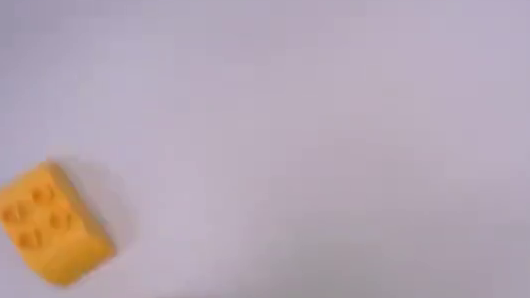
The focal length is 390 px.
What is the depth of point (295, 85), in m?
0.233
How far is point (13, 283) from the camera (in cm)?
20.4
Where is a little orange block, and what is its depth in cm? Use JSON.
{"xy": [58, 228], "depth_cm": 19.1}
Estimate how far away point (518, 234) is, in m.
0.229
